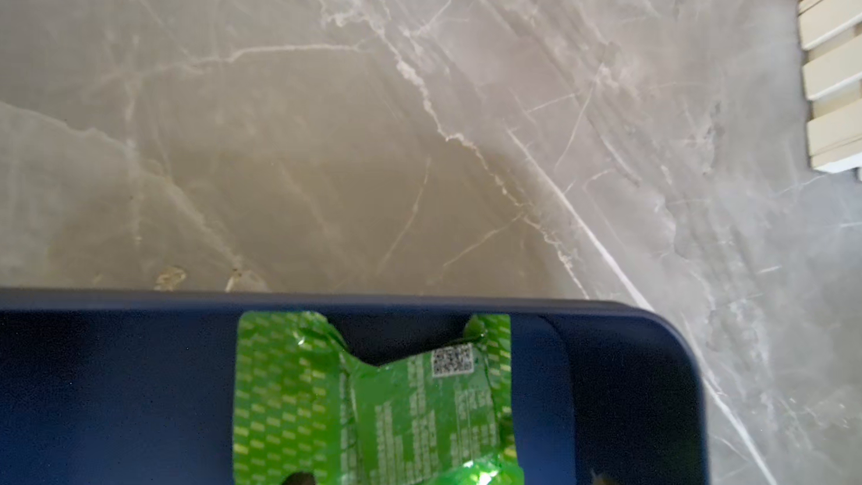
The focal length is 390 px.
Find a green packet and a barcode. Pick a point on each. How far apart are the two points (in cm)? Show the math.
Green packet: pixel (398, 433), depth ≈ 11.2 cm
Barcode: pixel (453, 360), depth ≈ 12.0 cm
Offset across the image ≈ 2.4 cm
Depth offset = 12.0 - 11.2 = 0.8 cm
Total distance = √(offset across the image² + depth offset²) = √(2.4² + 0.8²) = 2.5 cm
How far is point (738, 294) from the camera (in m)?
0.182
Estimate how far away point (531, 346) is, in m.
0.146
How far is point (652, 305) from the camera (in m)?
0.167
